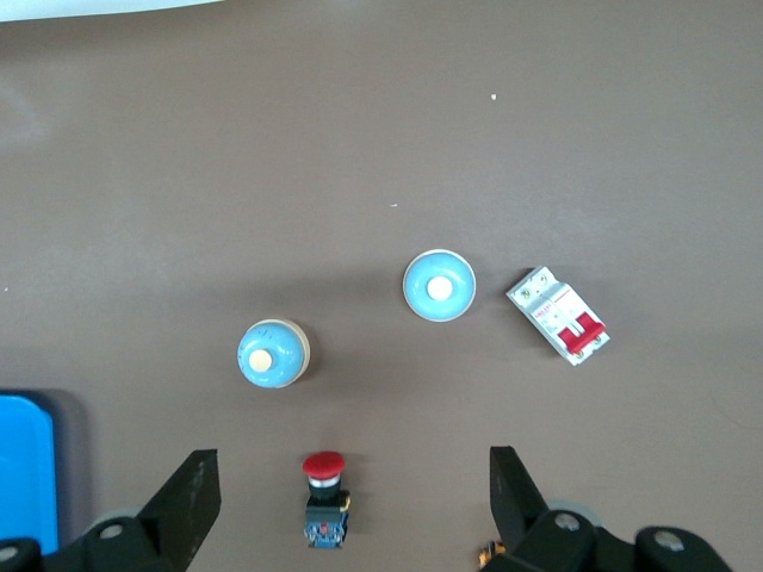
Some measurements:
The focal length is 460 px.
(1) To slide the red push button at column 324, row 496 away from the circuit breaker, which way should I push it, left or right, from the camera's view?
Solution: Left
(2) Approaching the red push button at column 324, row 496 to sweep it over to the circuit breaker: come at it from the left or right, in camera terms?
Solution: Left
